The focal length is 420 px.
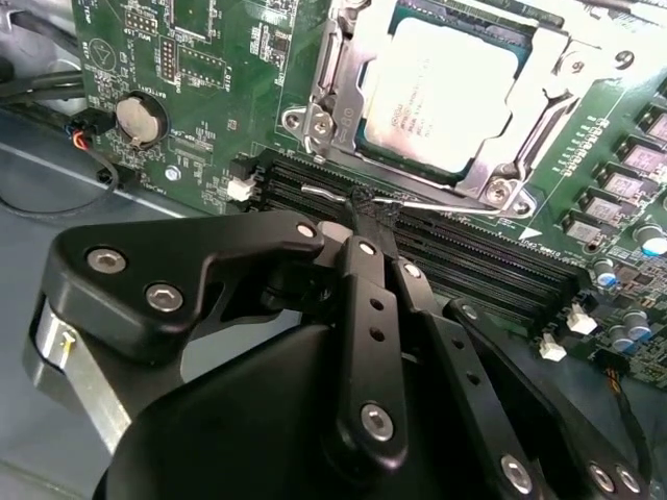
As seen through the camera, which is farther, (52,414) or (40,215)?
(40,215)

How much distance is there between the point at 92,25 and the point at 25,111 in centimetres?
9.0

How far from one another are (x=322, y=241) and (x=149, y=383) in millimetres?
59

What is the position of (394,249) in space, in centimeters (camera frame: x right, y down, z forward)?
(2.1, 0.1, 13.7)

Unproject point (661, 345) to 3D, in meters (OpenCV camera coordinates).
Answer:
(0.143, 0.042, 0.177)

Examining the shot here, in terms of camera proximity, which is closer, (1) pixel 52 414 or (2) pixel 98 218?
(1) pixel 52 414

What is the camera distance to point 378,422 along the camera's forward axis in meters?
0.063

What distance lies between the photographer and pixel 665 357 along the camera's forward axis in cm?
18.1

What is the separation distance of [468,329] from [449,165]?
6.3cm

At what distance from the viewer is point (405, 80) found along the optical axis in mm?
134

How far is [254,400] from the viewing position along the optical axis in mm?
66

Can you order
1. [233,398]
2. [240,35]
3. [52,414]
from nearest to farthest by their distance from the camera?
[233,398] < [52,414] < [240,35]

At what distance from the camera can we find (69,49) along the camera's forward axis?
0.608ft

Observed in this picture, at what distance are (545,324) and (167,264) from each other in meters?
0.159

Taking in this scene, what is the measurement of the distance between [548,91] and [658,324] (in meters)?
0.116

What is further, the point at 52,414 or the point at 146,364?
the point at 52,414

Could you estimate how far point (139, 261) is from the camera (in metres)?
0.075

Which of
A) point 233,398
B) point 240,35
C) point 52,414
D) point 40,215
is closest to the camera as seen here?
point 233,398

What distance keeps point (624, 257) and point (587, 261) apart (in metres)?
0.013

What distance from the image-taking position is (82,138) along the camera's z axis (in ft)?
0.573

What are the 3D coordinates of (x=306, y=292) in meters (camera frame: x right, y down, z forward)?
(-0.007, 0.012, 0.113)

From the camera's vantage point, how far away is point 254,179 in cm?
16.9

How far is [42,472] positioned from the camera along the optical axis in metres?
0.115
